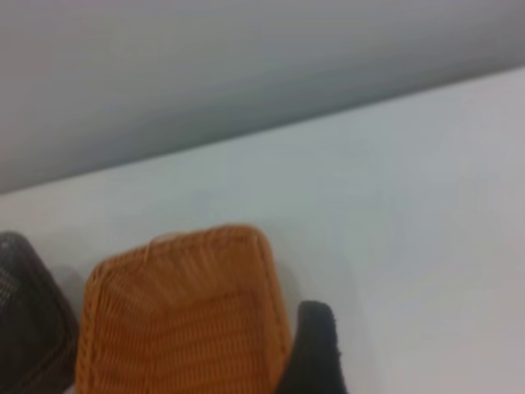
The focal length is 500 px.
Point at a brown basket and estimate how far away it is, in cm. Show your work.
Pixel: (184, 316)
Edge pixels: (84, 309), (284, 309)
Span in the image = 284 - 84 = 200 px
Actual span ~ 20.2 cm
Distance from the camera = focal length * actual span / span in the image = 500 * 20.2 / 200 = 50.5 cm
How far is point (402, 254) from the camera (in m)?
0.539
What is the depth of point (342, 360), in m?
0.492
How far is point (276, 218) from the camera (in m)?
0.605
